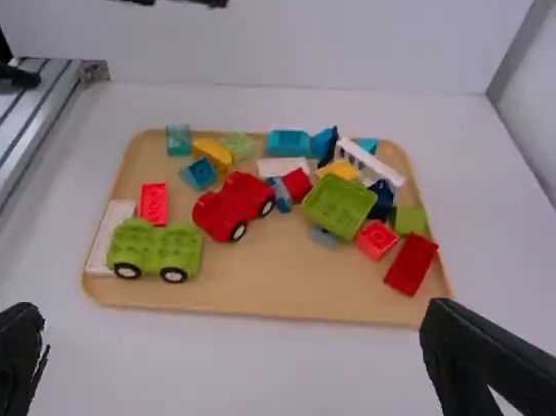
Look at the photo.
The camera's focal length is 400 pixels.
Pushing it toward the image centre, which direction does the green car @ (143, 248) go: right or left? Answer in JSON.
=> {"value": "right"}
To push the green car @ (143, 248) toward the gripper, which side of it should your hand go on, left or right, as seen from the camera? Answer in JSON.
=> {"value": "left"}
